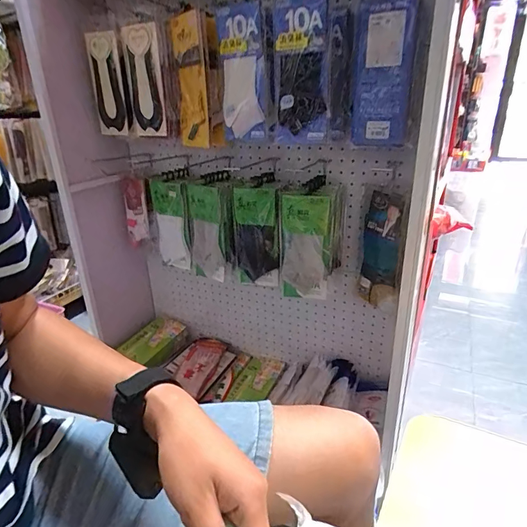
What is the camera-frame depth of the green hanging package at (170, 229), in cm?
101.3
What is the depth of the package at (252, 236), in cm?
88.7
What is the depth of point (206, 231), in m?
0.949
